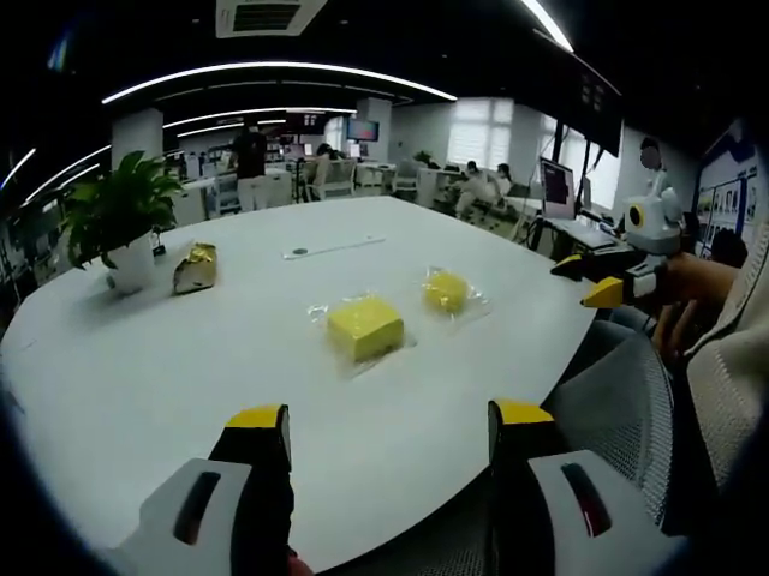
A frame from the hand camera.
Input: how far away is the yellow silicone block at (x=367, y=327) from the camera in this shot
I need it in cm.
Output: 33.4cm.
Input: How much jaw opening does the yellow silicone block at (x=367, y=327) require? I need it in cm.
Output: Best guess: 10.1cm.
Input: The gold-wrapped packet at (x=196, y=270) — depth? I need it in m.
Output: The camera is 0.419m from the gold-wrapped packet at (x=196, y=270).
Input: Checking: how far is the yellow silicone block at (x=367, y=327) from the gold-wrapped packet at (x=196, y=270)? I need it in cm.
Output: ~39.3cm
